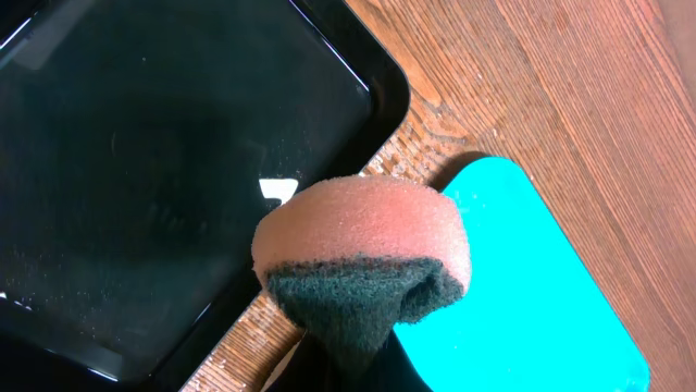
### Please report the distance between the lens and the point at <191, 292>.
Around 22.8 cm.

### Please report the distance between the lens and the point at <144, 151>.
Around 20.7 cm.

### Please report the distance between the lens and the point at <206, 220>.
Around 22.5 cm.

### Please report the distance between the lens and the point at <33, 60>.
Around 18.2 cm.

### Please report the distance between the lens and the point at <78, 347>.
Around 21.0 cm.

